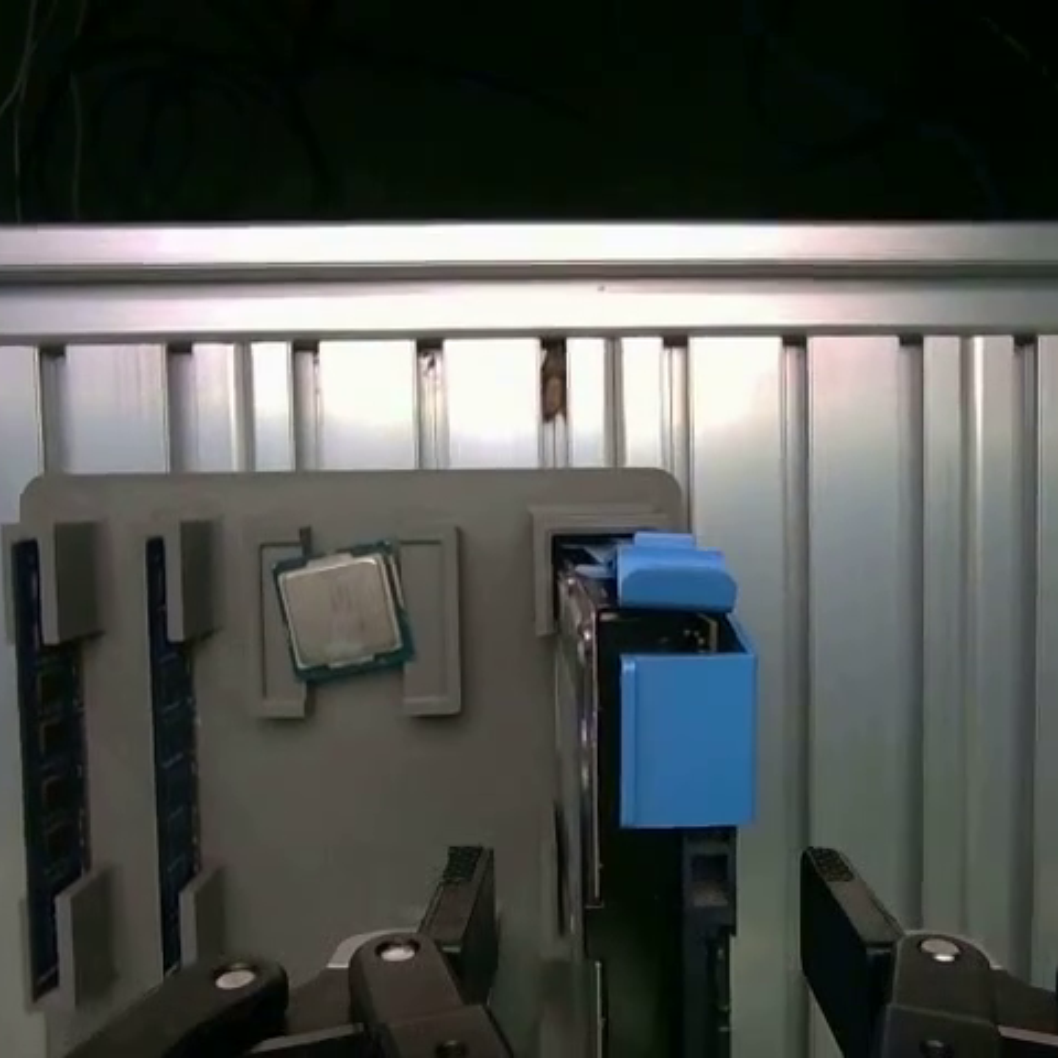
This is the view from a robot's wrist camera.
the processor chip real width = 1.4 inches
